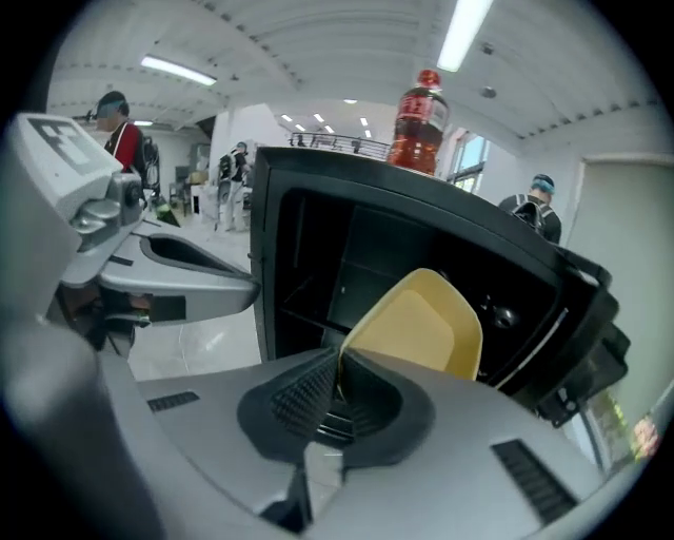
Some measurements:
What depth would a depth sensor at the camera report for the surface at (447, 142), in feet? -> 16.3 ft
